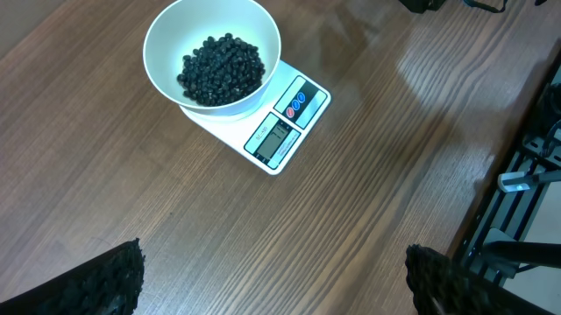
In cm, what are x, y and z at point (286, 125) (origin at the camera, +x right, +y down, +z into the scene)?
(0.7, -4.7, 40.8)

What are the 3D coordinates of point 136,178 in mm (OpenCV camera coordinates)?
(-208, 29, 406)

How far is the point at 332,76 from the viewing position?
0.450 meters

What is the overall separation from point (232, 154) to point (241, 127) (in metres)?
0.044

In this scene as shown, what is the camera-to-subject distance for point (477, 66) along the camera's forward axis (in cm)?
45.9

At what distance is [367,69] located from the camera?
1.491 ft

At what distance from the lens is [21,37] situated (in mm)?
457

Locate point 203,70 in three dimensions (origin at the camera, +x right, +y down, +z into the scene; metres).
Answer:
(-0.108, -0.122, 0.394)

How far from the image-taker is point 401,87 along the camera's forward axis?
44.8 centimetres

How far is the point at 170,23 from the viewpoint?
0.366 metres

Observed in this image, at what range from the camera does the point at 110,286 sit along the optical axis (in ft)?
0.259

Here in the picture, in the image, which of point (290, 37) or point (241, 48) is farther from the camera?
point (290, 37)

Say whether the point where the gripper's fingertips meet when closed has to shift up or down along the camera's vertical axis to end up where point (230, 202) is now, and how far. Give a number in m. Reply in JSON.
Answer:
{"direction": "down", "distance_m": 0.028}

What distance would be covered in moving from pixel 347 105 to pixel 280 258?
246 mm

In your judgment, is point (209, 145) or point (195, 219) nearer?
point (195, 219)

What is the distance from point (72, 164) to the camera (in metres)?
0.409

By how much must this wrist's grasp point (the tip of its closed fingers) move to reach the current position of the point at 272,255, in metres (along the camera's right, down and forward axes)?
(-0.012, 0.097, 0.288)

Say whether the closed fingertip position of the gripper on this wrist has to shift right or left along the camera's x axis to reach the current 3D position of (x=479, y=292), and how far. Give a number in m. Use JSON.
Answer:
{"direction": "right", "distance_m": 0.047}

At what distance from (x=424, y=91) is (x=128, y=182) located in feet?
1.536

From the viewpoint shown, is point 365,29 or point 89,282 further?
point 365,29

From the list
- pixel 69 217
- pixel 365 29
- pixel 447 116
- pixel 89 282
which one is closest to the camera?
pixel 89 282

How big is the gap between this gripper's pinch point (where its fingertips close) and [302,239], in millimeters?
306

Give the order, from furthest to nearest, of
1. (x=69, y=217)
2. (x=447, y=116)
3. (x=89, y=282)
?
(x=447, y=116), (x=69, y=217), (x=89, y=282)

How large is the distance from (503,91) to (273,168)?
0.388 m

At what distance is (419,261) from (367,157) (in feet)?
1.109

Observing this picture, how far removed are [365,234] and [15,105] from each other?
0.557 m

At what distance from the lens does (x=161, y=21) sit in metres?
0.356
